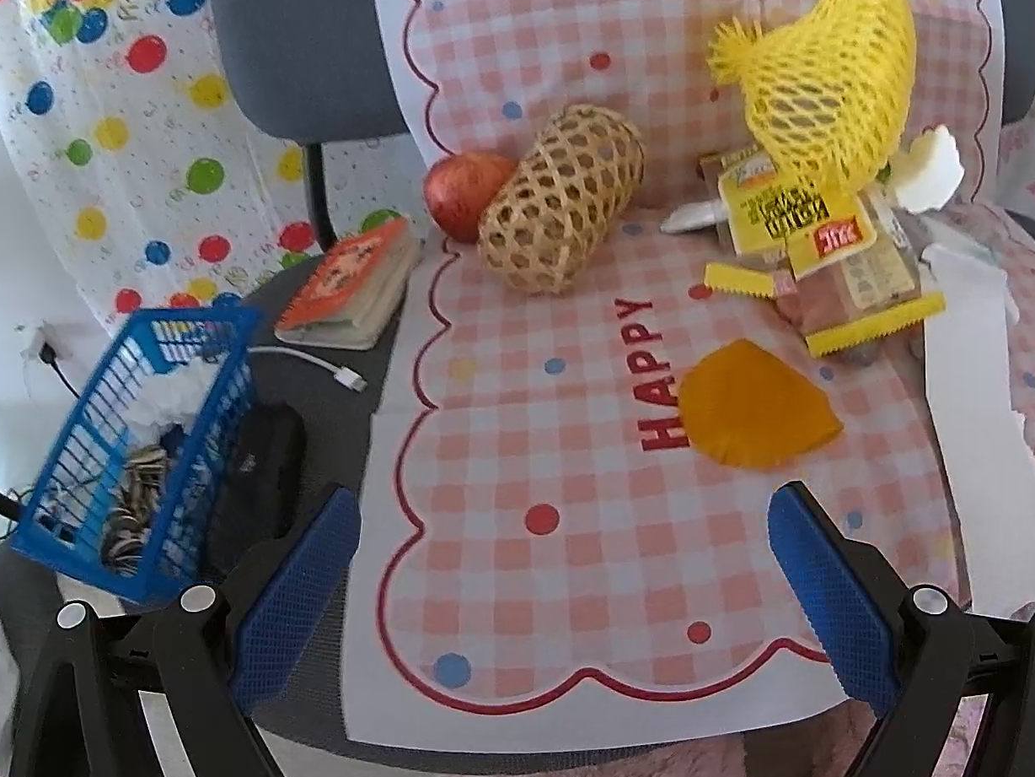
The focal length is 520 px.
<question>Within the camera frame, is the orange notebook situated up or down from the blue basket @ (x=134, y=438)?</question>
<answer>up</answer>
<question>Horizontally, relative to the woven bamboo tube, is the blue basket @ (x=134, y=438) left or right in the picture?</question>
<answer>left</answer>
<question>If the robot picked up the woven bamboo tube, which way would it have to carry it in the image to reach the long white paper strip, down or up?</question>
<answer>down</answer>
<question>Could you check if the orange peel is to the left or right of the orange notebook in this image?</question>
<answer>right</answer>
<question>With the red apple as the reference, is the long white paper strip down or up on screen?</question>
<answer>down</answer>
